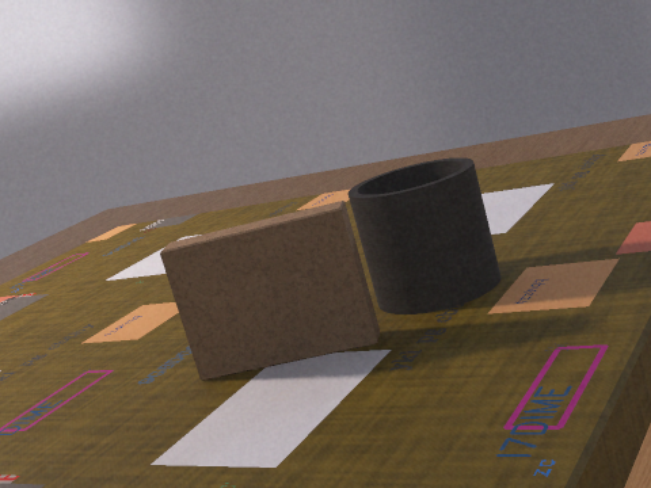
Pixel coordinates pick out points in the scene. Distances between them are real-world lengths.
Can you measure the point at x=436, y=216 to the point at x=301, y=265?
6.8 cm
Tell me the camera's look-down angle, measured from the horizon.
13 deg
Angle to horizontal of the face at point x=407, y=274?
90 deg
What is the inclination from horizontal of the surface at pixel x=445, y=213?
90 deg
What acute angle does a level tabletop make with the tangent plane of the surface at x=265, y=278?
90 deg
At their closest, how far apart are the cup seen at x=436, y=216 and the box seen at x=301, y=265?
2.0 cm
